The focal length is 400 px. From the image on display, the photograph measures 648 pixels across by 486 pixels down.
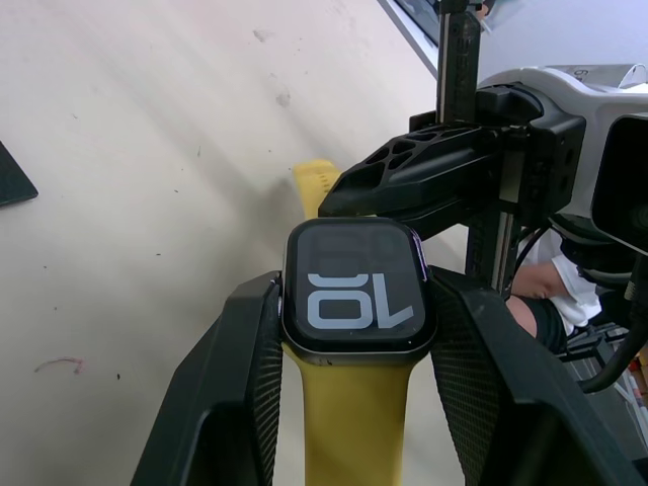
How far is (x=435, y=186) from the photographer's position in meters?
0.123

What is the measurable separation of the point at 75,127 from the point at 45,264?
0.215ft

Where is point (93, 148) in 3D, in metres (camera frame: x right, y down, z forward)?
(-0.094, -0.039, 0.165)

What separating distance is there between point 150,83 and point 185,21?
74 mm

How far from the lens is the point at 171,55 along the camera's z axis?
0.744 feet

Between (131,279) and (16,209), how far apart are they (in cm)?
4.4

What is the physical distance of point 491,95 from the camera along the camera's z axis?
0.145 metres

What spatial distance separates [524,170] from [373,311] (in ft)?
0.305

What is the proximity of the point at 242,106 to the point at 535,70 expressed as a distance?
0.542 feet

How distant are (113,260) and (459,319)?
126 mm

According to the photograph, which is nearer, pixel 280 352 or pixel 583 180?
pixel 280 352

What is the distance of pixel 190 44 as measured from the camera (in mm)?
244

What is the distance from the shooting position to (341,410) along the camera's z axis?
0.284 ft

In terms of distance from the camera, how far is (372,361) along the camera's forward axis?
8.1 centimetres

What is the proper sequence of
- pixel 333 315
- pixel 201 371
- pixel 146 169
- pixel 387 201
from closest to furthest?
1. pixel 201 371
2. pixel 333 315
3. pixel 387 201
4. pixel 146 169

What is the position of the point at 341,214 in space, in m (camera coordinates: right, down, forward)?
(0.007, -0.008, 0.118)

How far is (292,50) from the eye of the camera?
1.091 ft

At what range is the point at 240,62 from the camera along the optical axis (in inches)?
10.69

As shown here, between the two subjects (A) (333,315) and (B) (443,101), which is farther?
(B) (443,101)

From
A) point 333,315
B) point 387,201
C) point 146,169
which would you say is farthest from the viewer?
point 146,169

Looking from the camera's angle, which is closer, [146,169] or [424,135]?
[424,135]

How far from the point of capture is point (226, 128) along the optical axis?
23.0 centimetres

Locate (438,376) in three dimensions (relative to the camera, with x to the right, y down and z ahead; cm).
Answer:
(2.8, 3.1, 8.9)
